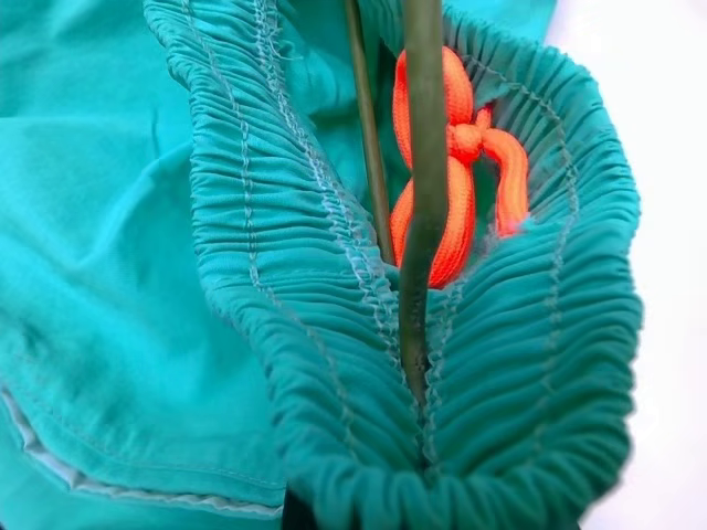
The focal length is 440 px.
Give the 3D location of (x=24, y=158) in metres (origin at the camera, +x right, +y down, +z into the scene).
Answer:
(-0.096, -0.031, 0.126)

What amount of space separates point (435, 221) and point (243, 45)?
0.08m

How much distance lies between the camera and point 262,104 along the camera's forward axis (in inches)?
4.26

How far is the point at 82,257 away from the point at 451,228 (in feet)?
0.34

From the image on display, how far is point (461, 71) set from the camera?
10.3 centimetres

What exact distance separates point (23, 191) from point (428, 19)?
0.12 meters

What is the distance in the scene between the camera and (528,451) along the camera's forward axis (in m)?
0.07

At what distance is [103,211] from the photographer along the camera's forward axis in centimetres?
12.9

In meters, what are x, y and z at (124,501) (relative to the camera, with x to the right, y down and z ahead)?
(-0.057, 0.060, 0.108)

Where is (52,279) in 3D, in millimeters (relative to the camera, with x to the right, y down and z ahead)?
(-83, 4, 119)

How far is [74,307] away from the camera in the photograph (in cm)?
12.0

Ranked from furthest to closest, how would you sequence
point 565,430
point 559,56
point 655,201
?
point 655,201 → point 559,56 → point 565,430

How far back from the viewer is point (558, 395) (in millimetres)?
70

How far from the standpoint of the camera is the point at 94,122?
14.0 centimetres

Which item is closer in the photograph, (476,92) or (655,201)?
(476,92)

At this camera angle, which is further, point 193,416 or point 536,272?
point 193,416

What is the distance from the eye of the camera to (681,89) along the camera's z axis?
0.22 metres

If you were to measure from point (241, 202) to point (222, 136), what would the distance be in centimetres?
1.8

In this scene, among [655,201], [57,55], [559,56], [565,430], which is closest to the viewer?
[565,430]

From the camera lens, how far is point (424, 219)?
0.07 meters

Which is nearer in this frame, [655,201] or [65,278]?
[65,278]

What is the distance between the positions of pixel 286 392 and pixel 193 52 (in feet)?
0.28

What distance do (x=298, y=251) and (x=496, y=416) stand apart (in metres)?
0.05
